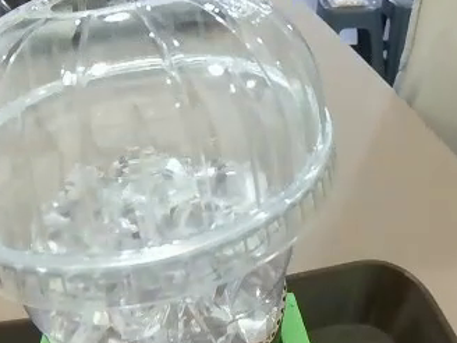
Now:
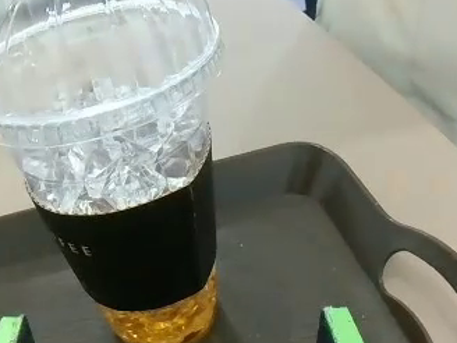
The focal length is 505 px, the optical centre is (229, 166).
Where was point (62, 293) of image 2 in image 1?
out of view
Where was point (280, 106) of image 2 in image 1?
[349, 194]
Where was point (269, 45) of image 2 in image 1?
[336, 109]
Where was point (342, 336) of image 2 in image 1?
out of view
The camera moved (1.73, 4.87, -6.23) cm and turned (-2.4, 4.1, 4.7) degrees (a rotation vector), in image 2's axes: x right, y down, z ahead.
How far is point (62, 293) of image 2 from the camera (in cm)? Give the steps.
Match in image 1: out of view, so can't triangulate
Estimated depth: about 27.6 cm
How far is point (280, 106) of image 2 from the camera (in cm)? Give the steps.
Match in image 1: (349, 194)
Lens distortion: small
Without the rotation = (349, 194) rotated by (2.4, -4.1, -4.7) degrees = (312, 164)
Shift in y = 164 - 106 = 58 px
Pixels from centre = 164 - 166 = -2 px
Depth = (focal length * move down - pixels from centre * move ahead) / shift = (505 * 4.87 - (-2) * (-6.23)) / 58 = (2459.35 - 12.46) / 58 = 2446.89 / 58 = 42.2 cm
